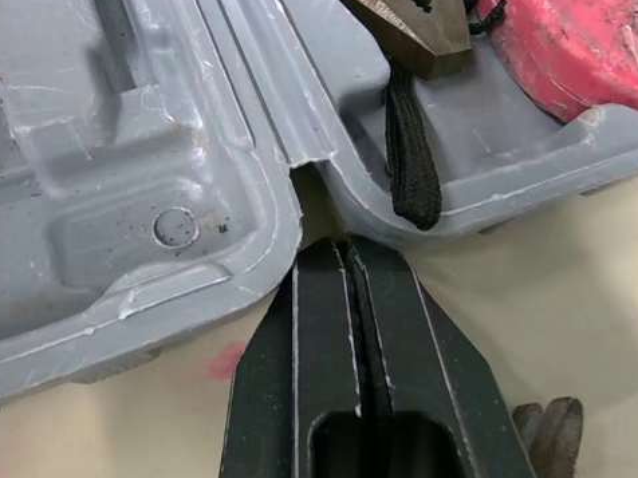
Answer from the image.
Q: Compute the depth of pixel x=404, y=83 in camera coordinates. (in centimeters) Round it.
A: 10 cm
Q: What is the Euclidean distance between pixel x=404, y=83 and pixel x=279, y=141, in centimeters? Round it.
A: 3 cm
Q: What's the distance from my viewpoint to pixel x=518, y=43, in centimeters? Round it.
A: 11 cm
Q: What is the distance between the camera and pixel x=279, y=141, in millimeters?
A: 89 mm
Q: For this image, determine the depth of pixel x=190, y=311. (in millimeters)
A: 74 mm
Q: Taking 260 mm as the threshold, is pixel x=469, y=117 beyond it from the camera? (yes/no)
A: No
